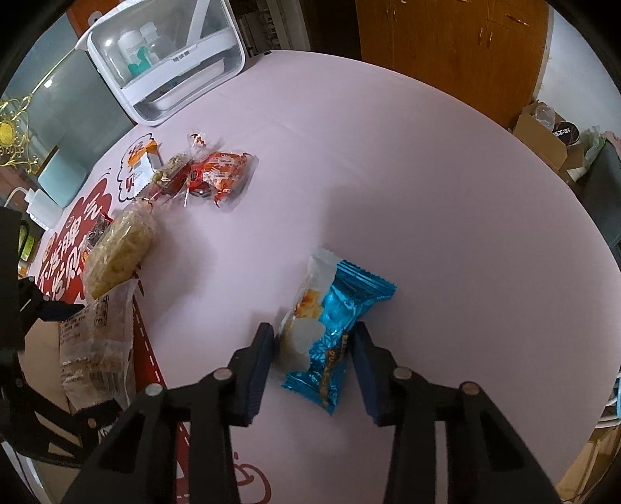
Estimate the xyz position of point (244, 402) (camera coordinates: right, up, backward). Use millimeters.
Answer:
(-22, -45, -68)

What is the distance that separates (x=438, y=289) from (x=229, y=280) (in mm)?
136

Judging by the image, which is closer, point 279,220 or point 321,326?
point 321,326

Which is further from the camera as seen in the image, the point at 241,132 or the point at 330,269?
the point at 241,132

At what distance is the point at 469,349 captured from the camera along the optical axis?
4.33 inches

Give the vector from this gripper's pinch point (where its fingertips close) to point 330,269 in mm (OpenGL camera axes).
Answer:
(9, 35, -1)

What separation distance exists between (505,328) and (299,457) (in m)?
0.15

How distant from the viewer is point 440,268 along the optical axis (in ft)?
0.44

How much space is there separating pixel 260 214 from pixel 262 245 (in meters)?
0.03

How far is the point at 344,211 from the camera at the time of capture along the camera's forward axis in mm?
162

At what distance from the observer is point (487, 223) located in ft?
0.45

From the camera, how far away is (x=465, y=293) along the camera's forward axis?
0.12 meters

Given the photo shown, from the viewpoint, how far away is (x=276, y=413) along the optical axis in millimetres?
116

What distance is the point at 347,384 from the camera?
11.7cm

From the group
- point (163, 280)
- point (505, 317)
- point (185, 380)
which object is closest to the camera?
point (505, 317)

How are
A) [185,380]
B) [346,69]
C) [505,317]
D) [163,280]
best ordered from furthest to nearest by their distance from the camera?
[346,69]
[163,280]
[185,380]
[505,317]

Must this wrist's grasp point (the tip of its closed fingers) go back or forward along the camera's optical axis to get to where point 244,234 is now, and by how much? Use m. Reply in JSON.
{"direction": "forward", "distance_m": 0.041}

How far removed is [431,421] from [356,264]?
0.341 feet

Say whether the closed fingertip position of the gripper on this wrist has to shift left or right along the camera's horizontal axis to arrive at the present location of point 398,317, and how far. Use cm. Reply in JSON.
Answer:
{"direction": "right", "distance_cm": 4.8}

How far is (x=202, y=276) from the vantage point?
0.532ft

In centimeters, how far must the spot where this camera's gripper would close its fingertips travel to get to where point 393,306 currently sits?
4.8

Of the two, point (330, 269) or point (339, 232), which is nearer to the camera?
point (330, 269)

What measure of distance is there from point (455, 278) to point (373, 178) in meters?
0.10

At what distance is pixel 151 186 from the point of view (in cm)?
18.6

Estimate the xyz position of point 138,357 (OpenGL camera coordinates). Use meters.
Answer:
(-0.139, -0.073, -0.144)

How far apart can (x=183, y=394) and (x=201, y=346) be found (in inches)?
3.05

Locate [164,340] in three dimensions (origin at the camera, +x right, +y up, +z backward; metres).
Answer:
(-0.109, -0.055, -0.146)
